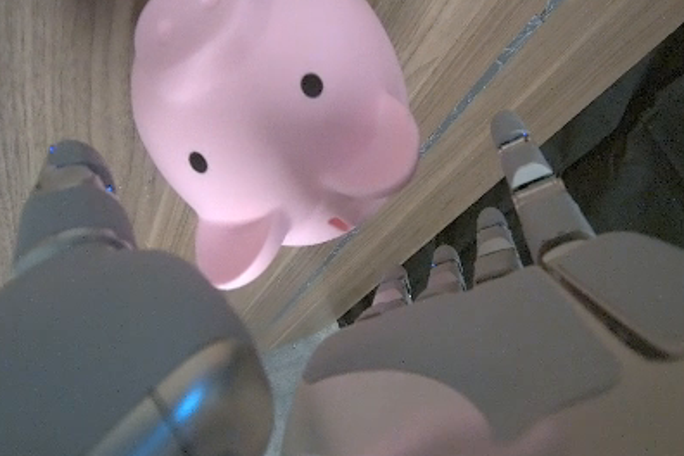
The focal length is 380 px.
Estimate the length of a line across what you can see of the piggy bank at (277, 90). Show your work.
Real size ≈ 10.2 cm
Edge pixels: (151, 156), (385, 34)
Apparent size = √((385 − 151)² + (156 − 34)²) = 264 px
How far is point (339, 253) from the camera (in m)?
0.56
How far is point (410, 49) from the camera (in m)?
0.28
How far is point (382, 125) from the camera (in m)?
0.14
